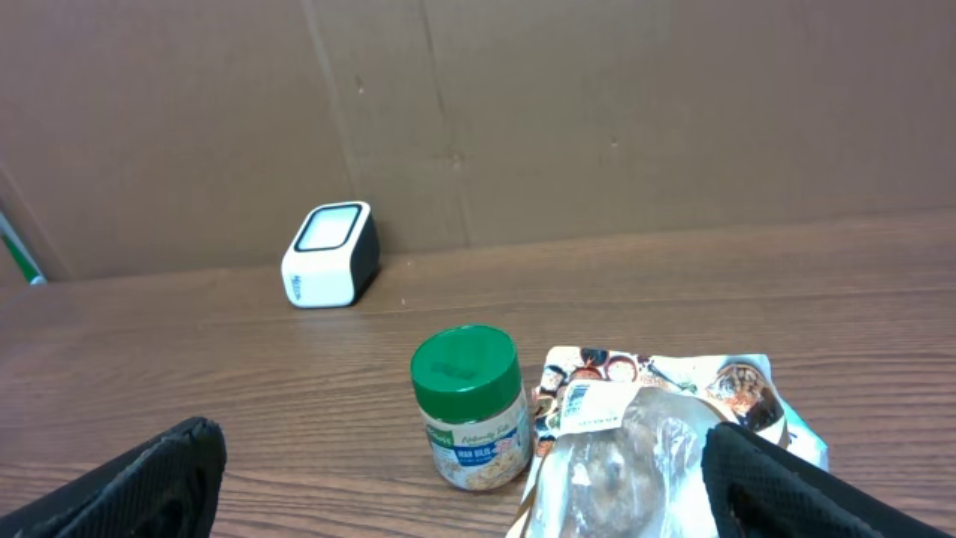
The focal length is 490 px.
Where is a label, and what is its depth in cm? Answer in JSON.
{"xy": [480, 449], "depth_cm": 28.3}
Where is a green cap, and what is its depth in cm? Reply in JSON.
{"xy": [466, 372], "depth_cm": 27.8}
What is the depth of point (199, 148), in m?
0.686
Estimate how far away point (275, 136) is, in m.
0.650
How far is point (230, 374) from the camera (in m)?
0.475
